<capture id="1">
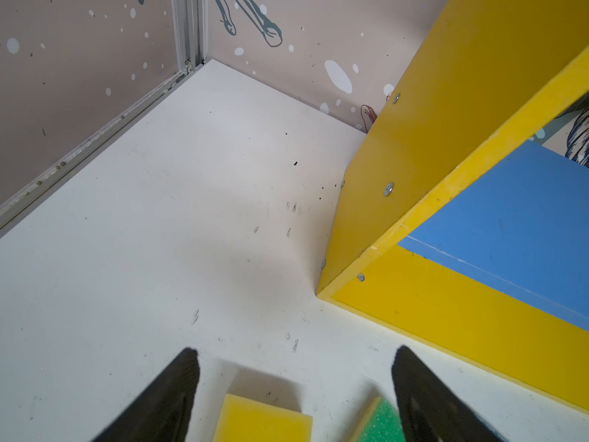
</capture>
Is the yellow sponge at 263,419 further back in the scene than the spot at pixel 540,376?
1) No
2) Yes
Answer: 1) No
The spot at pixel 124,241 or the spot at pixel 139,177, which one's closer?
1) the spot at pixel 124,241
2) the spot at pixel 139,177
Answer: 1) the spot at pixel 124,241
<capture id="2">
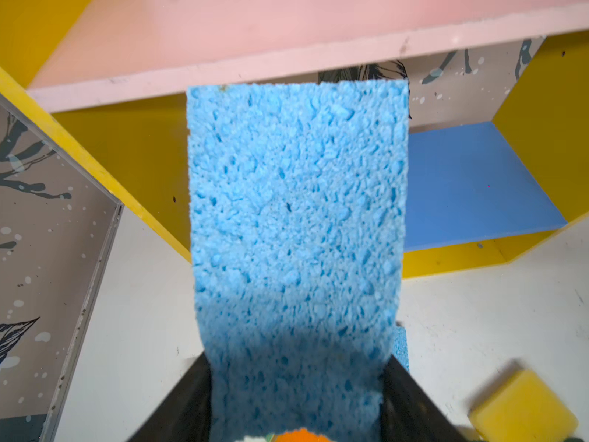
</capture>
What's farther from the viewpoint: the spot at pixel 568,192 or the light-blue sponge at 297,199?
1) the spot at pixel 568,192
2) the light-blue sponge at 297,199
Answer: 1) the spot at pixel 568,192
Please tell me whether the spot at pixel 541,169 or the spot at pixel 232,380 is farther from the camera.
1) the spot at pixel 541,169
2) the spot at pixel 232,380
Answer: 1) the spot at pixel 541,169
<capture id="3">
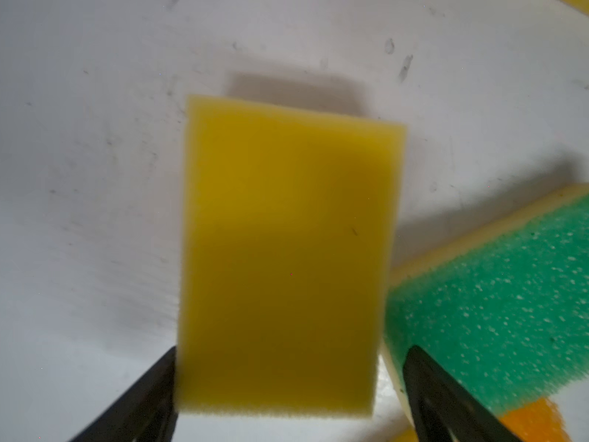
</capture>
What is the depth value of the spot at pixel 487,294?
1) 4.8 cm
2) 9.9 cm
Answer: 2) 9.9 cm
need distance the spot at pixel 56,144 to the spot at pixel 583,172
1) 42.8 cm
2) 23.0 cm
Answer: 2) 23.0 cm
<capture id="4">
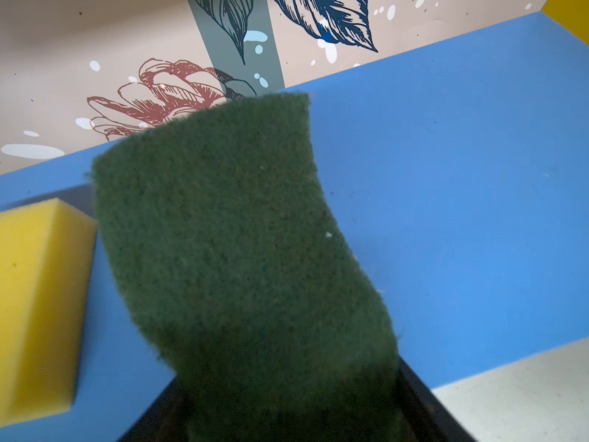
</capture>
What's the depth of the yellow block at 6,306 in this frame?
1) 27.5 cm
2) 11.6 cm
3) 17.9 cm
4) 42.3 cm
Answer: 2) 11.6 cm
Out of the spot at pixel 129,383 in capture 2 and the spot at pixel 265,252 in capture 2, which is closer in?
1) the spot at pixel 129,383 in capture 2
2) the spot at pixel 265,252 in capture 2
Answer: 2) the spot at pixel 265,252 in capture 2
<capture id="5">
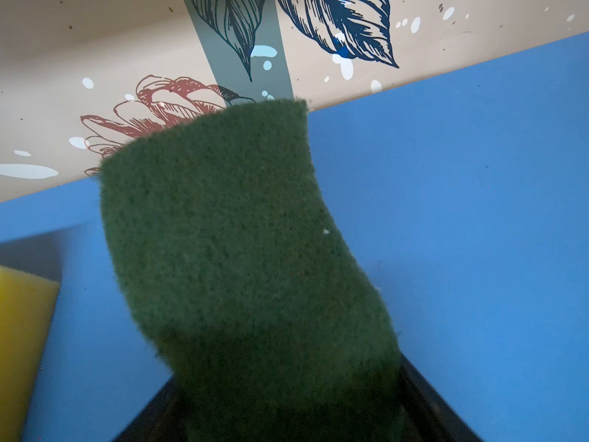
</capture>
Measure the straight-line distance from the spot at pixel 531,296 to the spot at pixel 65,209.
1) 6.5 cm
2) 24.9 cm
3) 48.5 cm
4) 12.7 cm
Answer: 2) 24.9 cm
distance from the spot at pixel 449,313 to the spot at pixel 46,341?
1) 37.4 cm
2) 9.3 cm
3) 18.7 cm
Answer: 3) 18.7 cm
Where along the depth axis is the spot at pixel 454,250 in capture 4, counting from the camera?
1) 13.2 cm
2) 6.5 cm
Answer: 1) 13.2 cm
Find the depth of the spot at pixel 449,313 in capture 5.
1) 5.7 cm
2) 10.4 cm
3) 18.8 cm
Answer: 2) 10.4 cm
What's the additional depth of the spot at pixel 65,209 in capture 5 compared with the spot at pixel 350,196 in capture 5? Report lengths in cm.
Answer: 2.2 cm
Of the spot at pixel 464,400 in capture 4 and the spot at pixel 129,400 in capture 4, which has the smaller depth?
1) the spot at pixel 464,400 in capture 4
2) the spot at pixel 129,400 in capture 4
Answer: 2) the spot at pixel 129,400 in capture 4
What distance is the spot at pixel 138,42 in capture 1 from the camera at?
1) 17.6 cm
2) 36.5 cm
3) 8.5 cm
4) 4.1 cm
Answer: 2) 36.5 cm
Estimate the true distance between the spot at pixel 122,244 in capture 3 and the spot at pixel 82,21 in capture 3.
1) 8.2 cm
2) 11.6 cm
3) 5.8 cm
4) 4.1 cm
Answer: 1) 8.2 cm
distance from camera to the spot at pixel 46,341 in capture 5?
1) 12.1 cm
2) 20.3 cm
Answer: 1) 12.1 cm
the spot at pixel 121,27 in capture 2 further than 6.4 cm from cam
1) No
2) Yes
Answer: 2) Yes
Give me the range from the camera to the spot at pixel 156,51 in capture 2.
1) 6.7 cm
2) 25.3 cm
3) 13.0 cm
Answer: 3) 13.0 cm
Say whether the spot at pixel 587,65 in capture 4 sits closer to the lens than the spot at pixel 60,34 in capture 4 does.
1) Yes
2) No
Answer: 1) Yes
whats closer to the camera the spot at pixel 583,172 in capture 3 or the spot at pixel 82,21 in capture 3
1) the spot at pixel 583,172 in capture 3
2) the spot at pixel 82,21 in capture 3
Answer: 2) the spot at pixel 82,21 in capture 3
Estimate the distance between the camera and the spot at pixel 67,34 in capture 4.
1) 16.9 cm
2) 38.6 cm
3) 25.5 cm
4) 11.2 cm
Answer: 3) 25.5 cm
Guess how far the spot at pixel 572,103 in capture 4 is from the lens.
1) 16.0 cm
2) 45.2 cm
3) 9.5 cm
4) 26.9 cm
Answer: 1) 16.0 cm
